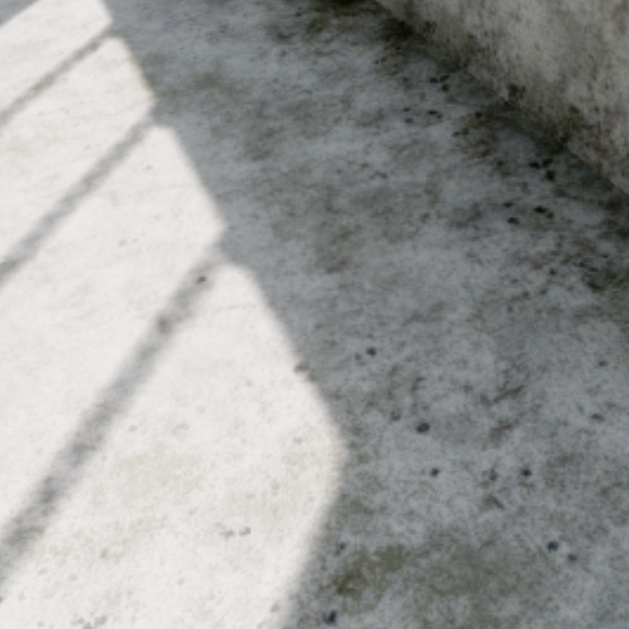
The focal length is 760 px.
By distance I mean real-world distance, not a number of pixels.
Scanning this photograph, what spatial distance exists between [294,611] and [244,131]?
1.43 m

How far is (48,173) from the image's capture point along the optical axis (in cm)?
222

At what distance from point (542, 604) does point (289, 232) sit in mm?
1014

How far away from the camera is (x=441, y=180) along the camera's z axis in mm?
2094

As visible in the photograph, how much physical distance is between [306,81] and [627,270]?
120cm

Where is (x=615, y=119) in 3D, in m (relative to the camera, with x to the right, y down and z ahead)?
(0.75, -0.50, 1.94)

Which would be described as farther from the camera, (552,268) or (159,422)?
(552,268)

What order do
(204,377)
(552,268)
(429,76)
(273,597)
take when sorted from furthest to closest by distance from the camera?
(429,76)
(552,268)
(204,377)
(273,597)

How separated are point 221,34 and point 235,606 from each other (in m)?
2.10

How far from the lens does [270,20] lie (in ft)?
9.21

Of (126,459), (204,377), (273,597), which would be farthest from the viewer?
(204,377)

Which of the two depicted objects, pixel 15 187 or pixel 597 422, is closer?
pixel 597 422

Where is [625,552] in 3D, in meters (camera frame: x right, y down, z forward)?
(0.51, 0.38, 1.42)

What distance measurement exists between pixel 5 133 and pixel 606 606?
2.09 m

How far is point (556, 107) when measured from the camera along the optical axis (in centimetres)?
213

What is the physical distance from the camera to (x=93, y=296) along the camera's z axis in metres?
1.86

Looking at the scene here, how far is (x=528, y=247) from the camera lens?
1.91 metres

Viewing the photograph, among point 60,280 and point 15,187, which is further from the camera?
point 15,187

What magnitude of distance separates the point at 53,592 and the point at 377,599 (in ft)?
1.85

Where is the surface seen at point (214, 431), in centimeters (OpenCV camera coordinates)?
(-21, 23, 160)

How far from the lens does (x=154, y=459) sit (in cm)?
156

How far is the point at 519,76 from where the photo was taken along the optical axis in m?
2.23

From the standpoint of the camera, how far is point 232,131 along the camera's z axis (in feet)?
7.58
